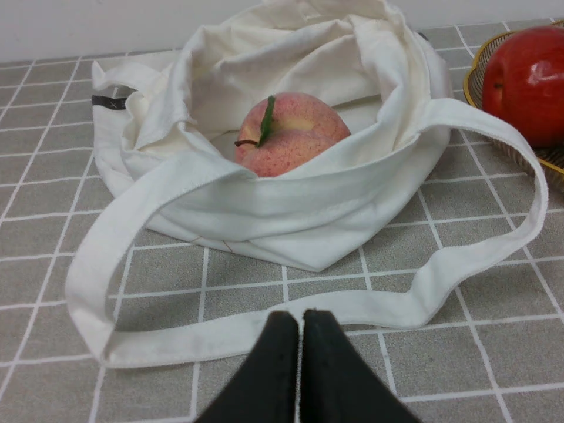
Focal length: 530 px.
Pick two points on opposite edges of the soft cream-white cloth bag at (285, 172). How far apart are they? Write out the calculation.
True span ≈ 19.5 cm
Edges: (114, 199), (520, 135)
Apparent span = √((520 - 114)² + (199 - 135)²) = 411 px
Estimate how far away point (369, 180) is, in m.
0.286
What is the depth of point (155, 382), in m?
0.266
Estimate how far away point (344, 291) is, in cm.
29.3
